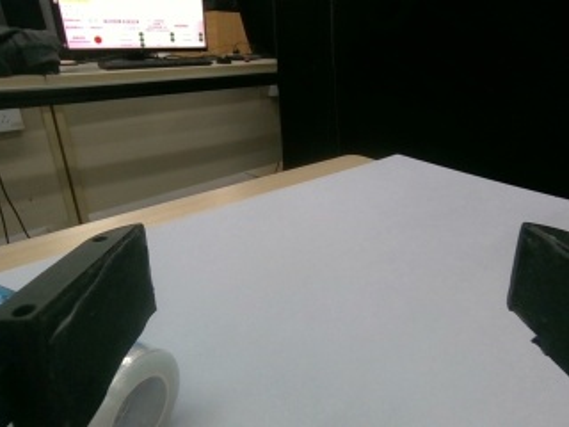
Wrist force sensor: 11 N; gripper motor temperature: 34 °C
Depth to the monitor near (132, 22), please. Estimated at 145.9 cm.
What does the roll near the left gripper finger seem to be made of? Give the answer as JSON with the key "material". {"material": "clear plastic"}
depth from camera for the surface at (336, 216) The depth is 44.1 cm.
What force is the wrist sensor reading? 11 N
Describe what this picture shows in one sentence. Two black gripper fingers are held over a table with a white surface, with a roll beside the left finger and a desk with a computer screen in the background.
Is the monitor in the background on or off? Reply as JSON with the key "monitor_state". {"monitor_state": "on"}
